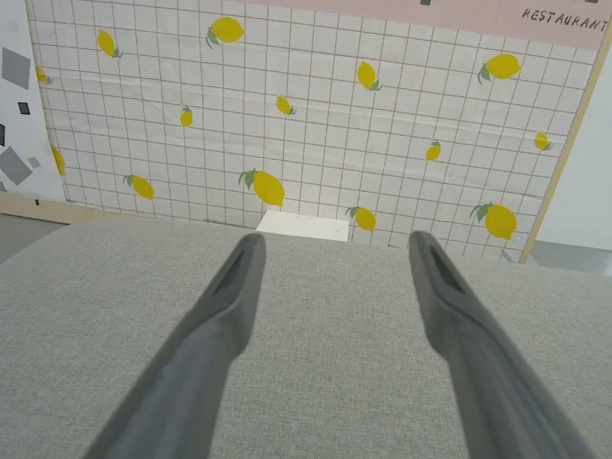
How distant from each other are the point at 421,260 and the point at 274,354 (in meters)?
0.196

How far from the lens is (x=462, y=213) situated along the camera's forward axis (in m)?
0.886

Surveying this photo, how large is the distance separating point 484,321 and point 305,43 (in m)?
0.800

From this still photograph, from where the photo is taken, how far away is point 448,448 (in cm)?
21.0

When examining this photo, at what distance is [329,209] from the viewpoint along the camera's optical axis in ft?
3.056

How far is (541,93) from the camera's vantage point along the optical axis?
2.428 feet

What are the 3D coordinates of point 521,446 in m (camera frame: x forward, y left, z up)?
(0.053, -0.032, -0.032)

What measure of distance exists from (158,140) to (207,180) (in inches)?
5.91

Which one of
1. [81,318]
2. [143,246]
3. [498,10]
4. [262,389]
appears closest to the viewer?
[262,389]

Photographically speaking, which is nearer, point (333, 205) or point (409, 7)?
point (409, 7)

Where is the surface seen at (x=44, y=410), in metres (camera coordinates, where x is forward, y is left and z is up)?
(0.223, 0.155, -0.107)

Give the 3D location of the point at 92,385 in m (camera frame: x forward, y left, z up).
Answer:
(0.239, 0.135, -0.099)

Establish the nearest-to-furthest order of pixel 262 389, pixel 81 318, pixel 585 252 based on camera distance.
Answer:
pixel 262 389
pixel 81 318
pixel 585 252

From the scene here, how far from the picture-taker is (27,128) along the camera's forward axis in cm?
93.9

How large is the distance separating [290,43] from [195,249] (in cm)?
56.3

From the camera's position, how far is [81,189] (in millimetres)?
1006

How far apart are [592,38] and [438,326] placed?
905mm

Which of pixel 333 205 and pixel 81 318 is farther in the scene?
pixel 333 205

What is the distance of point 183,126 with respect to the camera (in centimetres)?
88.1

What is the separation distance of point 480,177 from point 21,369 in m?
0.866

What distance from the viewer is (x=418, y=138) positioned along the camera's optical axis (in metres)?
0.818

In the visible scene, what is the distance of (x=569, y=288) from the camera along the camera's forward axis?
1.246 feet

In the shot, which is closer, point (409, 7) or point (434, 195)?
point (409, 7)
